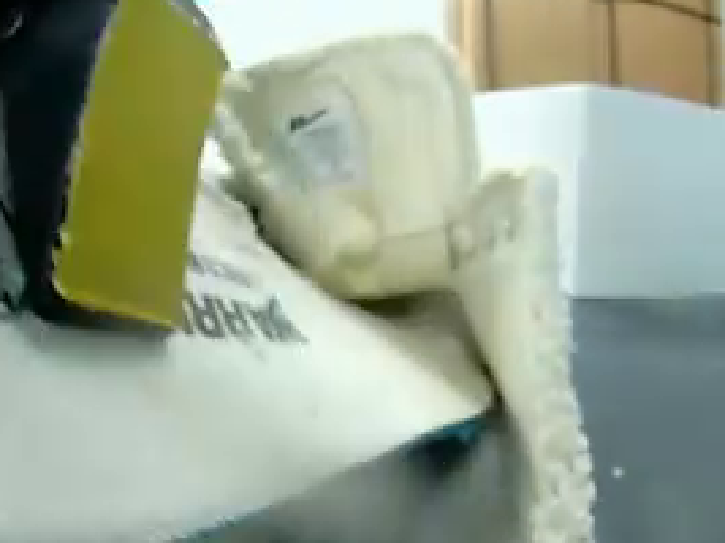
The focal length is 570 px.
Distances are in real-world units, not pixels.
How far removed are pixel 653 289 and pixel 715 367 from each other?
0.394ft

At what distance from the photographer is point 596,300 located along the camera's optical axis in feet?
1.194

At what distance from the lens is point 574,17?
1.367 meters

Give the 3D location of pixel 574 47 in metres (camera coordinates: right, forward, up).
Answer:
(0.537, 1.385, 0.624)

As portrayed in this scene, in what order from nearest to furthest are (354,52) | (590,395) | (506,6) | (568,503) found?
(568,503) < (354,52) < (590,395) < (506,6)

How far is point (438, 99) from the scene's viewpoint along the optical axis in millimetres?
180

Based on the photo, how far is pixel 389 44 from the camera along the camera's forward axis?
181 millimetres

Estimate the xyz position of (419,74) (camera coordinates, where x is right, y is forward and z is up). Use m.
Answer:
(0.017, 0.181, 0.065)

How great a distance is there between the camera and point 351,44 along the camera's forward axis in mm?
184

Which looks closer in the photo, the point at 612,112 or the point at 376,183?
the point at 376,183

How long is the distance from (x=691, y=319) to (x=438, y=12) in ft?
4.488

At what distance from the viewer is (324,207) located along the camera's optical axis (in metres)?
0.195

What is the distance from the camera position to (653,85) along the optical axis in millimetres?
1415

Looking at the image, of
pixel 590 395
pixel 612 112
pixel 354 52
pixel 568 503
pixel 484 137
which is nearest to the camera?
pixel 568 503

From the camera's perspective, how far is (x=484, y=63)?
1391mm

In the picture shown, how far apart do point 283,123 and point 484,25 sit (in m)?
1.357

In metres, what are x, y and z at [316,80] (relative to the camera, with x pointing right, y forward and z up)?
(-0.016, 0.187, 0.065)

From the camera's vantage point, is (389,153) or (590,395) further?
(590,395)

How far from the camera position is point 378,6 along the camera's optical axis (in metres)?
1.457

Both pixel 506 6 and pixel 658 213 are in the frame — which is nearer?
pixel 658 213

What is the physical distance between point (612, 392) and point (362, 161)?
0.146 m

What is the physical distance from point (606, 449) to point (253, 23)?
150.6 centimetres
